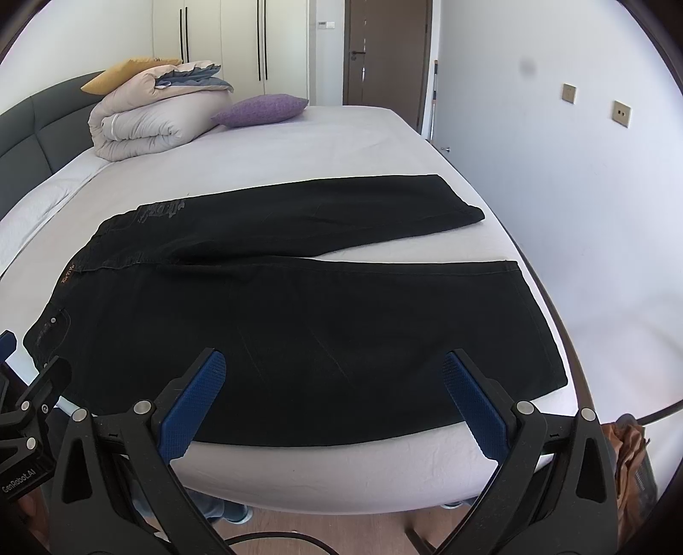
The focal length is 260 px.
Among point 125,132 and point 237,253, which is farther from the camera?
point 125,132

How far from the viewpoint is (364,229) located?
0.359 meters

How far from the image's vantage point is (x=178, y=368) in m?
0.216

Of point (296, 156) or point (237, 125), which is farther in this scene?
point (237, 125)

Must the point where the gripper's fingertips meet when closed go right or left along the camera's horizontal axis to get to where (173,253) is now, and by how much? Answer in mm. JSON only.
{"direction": "left", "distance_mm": 221}

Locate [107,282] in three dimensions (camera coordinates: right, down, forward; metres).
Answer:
(-0.337, 0.008, 0.292)

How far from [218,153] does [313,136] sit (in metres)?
0.308

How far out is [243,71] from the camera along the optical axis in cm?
188.7

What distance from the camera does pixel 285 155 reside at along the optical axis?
2.003 feet

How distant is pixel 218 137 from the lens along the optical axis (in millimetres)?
894

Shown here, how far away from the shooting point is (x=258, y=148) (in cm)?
68.0

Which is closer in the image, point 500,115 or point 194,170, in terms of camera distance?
point 194,170

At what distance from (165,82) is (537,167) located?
1.900 metres

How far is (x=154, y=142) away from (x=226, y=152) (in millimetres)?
589

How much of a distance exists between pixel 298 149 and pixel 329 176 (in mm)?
233

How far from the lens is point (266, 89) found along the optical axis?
2.066m

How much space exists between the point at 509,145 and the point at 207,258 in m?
1.436

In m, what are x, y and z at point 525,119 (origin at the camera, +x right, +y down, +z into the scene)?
(0.921, -0.744, 0.796)

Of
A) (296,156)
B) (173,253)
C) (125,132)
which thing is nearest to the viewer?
(173,253)

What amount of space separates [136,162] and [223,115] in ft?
1.542

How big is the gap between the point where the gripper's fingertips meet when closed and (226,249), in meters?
0.250

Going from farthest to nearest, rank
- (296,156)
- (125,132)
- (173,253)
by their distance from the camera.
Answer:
(125,132) > (296,156) > (173,253)

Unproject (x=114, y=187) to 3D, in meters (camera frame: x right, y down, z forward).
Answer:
(-0.738, -0.309, 0.633)

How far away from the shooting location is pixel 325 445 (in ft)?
0.601

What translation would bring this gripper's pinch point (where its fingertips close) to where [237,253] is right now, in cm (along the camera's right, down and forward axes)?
(-12.1, -6.8, 19.6)

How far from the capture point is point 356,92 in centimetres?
261.1
